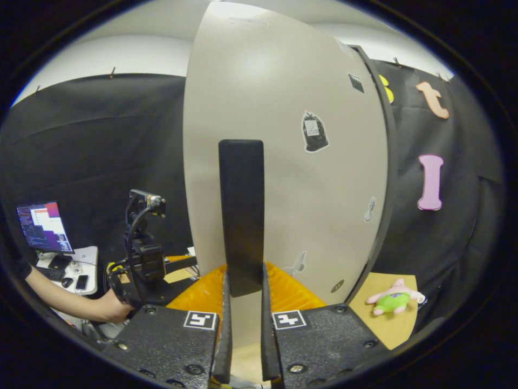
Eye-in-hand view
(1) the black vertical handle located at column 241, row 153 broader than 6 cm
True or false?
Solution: false
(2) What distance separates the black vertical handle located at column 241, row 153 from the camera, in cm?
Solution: 11.4 cm
